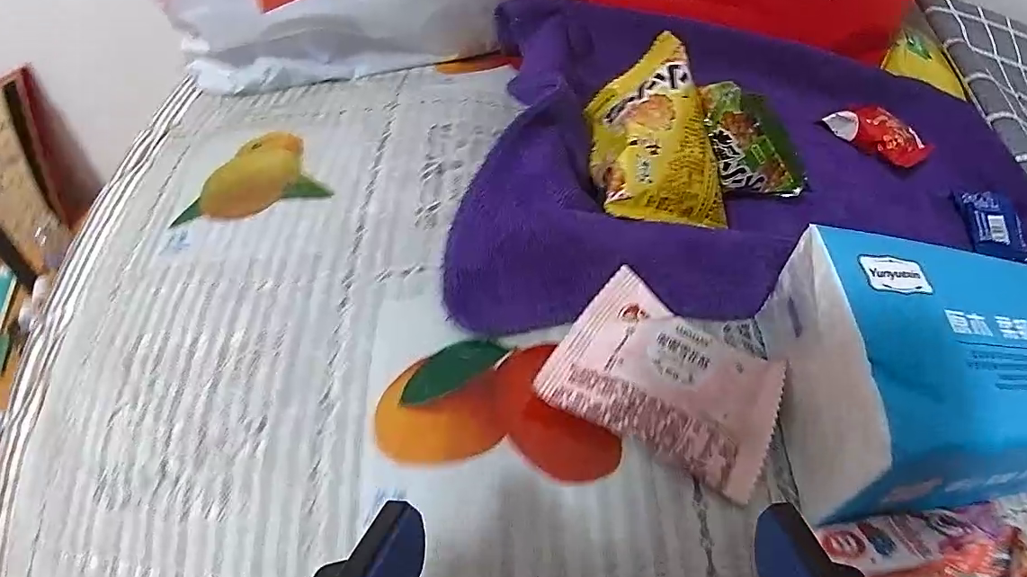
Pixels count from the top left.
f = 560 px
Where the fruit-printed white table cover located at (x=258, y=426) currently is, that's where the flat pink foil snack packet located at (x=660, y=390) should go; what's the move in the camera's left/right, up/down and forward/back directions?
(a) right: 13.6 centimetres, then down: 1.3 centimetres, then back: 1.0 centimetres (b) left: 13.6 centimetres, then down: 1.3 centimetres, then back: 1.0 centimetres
b

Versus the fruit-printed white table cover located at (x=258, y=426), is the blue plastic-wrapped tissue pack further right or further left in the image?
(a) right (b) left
a

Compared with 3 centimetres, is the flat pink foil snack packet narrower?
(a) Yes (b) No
b

